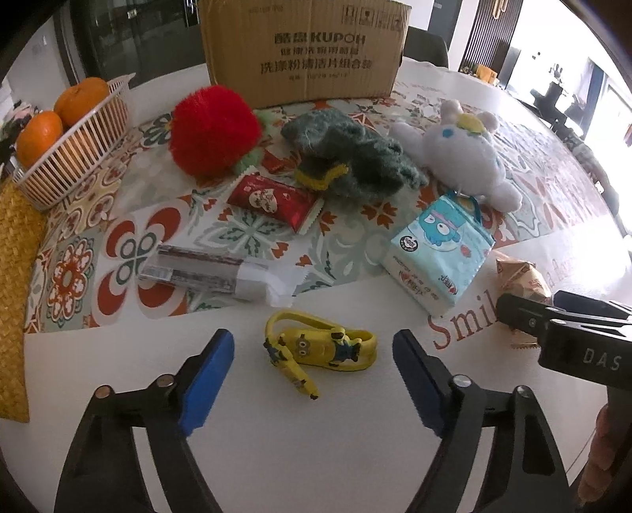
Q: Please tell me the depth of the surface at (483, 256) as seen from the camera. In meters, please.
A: 0.126 meters
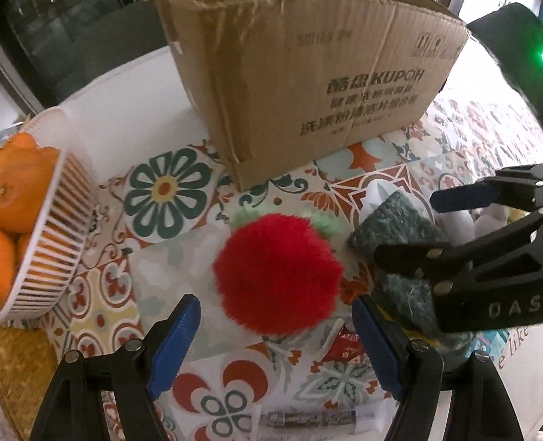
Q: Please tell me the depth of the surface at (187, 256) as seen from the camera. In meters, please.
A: 0.180 meters
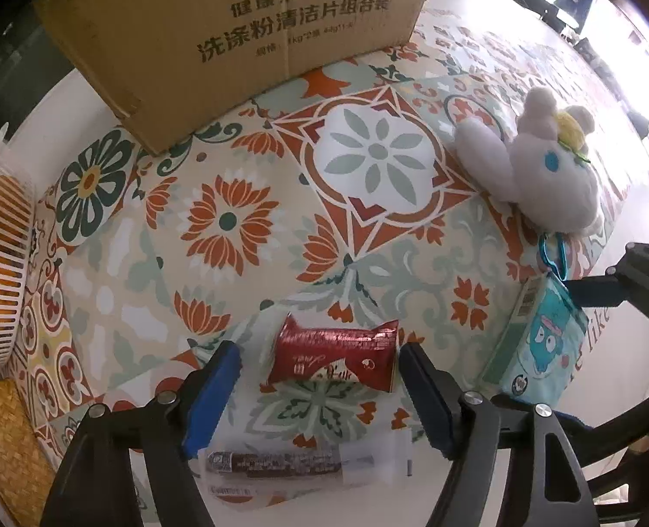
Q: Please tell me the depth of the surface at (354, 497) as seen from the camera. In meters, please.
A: 0.102 meters
